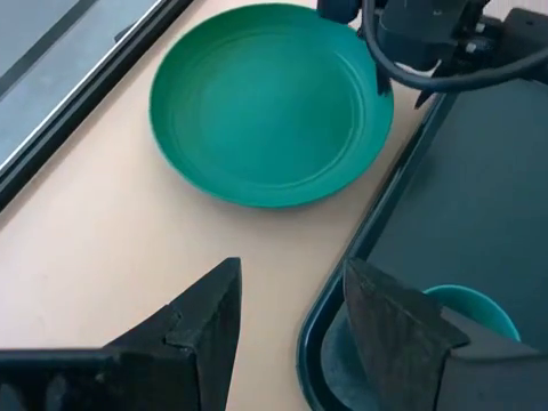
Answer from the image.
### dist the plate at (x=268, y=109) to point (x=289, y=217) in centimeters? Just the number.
13.3

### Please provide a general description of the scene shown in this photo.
A green plate rests on a light beige surface, with a dark tray to its right and a teal, round-rimmed object partly hidden at the lower right. Two black gripper fingers extend into view from the bottom, and dark mechanical parts with a black cable appear at the upper right.

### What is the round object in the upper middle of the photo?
It is a green plate.

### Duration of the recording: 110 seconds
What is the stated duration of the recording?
110 seconds.

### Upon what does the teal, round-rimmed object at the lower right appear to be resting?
On the dark tray.

